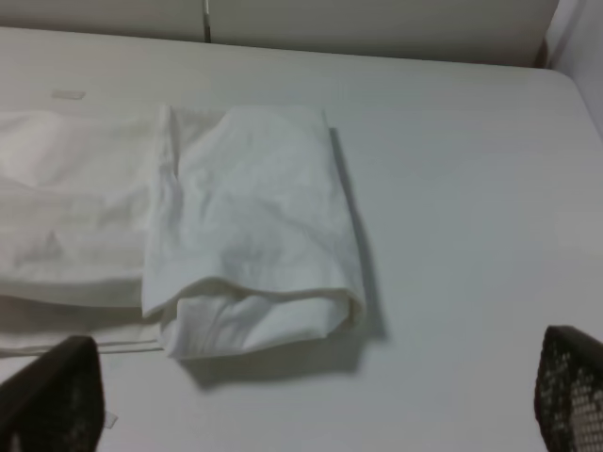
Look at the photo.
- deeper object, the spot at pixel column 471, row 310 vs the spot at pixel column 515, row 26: the spot at pixel column 515, row 26
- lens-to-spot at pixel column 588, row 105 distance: 639 mm
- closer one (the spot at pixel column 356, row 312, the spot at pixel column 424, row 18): the spot at pixel column 356, row 312
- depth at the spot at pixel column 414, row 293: 453 mm
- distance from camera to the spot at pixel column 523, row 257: 486 mm
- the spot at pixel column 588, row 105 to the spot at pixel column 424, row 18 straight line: 205 mm
